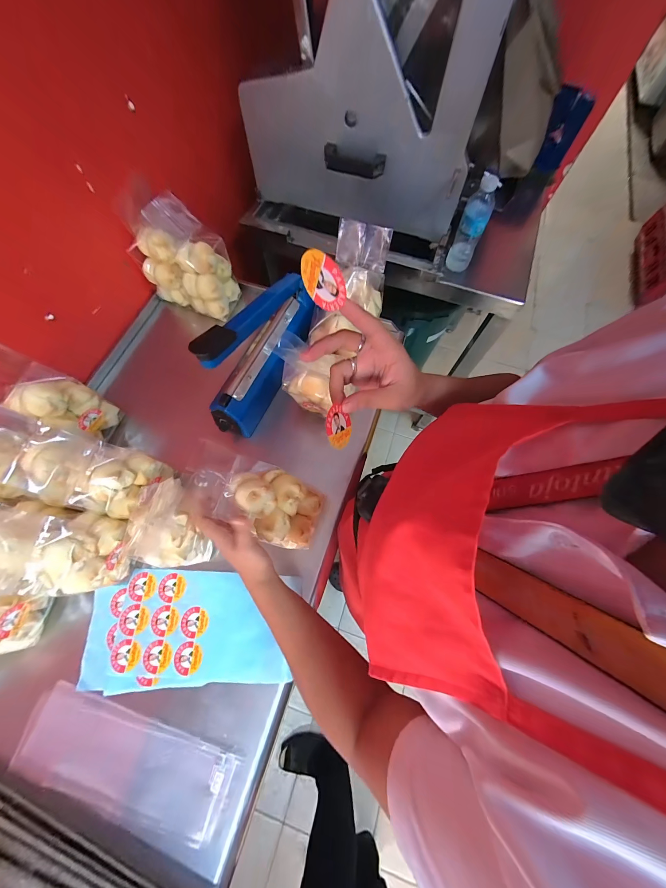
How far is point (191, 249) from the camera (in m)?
0.555
